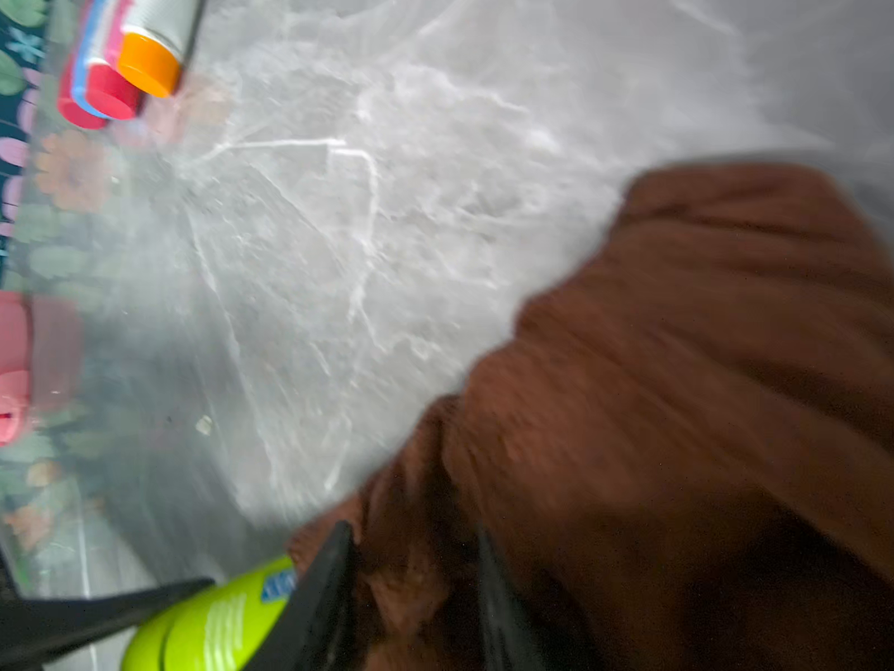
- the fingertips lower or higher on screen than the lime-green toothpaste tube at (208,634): Higher.
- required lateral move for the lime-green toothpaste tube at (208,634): Left.
